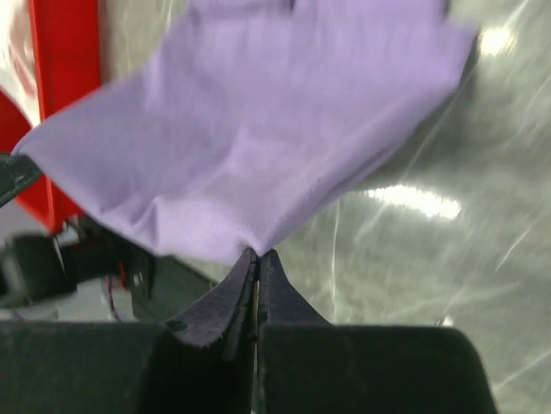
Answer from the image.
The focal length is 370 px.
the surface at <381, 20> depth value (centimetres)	22.7
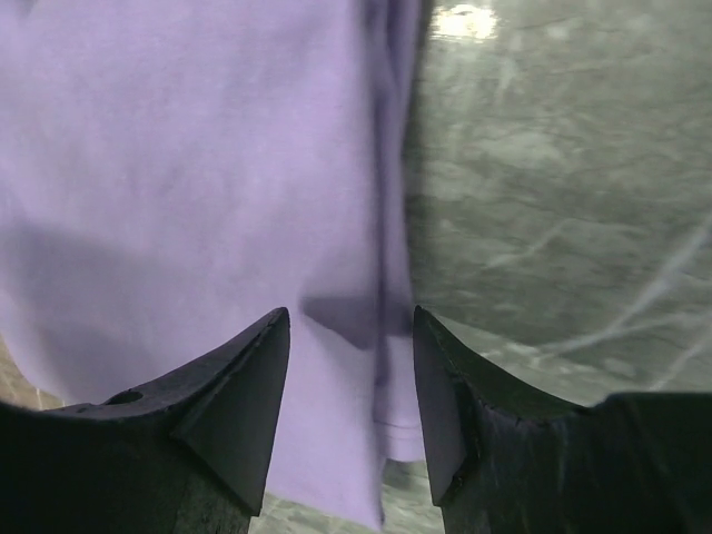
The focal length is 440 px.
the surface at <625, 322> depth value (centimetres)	13.0
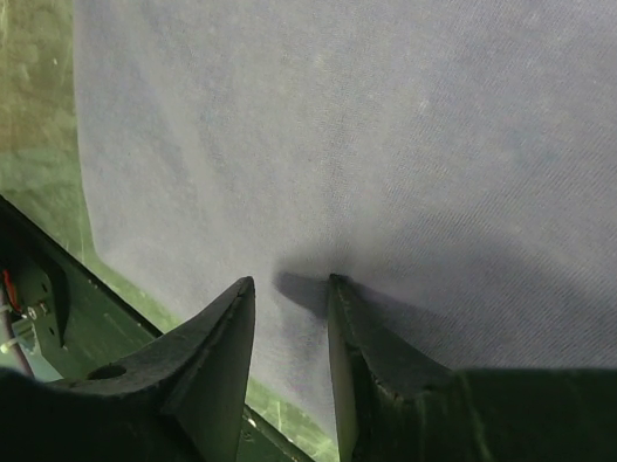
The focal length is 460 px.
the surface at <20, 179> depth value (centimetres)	28.5
